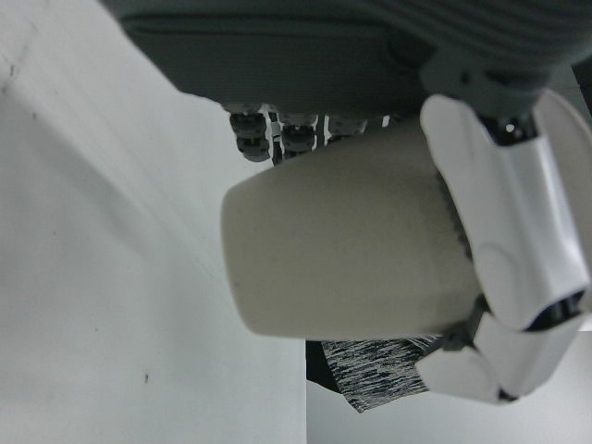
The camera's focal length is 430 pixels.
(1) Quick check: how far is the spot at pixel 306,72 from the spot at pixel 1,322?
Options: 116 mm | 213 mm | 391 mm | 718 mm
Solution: 213 mm
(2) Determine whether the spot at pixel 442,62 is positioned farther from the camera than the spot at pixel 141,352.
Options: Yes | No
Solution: No
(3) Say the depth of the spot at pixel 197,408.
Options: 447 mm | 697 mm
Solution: 447 mm
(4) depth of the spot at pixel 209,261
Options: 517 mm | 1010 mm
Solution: 517 mm
